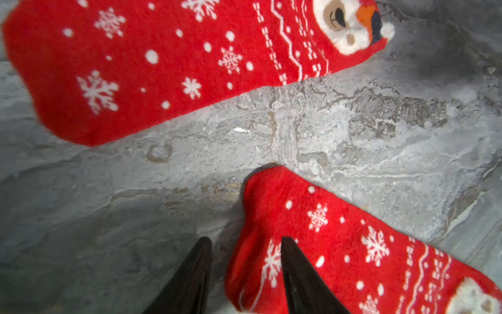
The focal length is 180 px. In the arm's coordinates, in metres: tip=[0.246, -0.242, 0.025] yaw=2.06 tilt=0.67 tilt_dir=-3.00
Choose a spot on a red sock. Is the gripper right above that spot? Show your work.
Red sock: pixel (384, 273)
Spot straight below the gripper: (242, 240)
Gap right in the picture ≈ 0.103 m
Gap up in the picture ≈ -0.028 m
Picture right, in the arm's axes = (cos(yaw), sin(yaw)) = (cos(2.06), sin(2.06)) = (-0.470, 0.883)
Picture up, in the arm's axes = (-sin(yaw), cos(yaw)) = (-0.883, -0.470)
Move = gap right × picture right + gap up × picture up = 0.103 × (-0.470, 0.883) + (-0.028) × (-0.883, -0.470) = (-0.024, 0.104) m
Target = tip + move = (0.246, -0.242) + (-0.024, 0.104) = (0.222, -0.138) m
Distance to move = √((-0.024)² + 0.104²) = 0.107 m
Lined up (within 0.02 m)? 0.107 ≥ 0.02, so no
